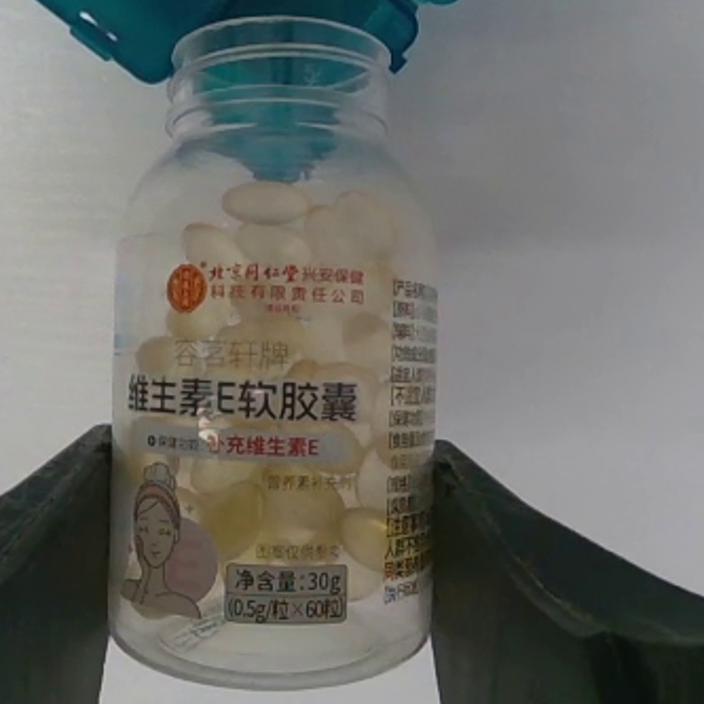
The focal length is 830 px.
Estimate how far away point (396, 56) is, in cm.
14.6
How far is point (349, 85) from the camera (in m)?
0.118
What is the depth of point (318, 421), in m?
0.108
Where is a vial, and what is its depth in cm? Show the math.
Position in the image: (275, 311)
Endpoints: (267, 688), (282, 18)
Span in pixels = √((282 − 267)² + (688 − 18)²) = 670 px
Actual span ≈ 9.1 cm
Depth = focal length × actual span / span in pixels = 830 × 9.1 / 670 = 11.3 cm
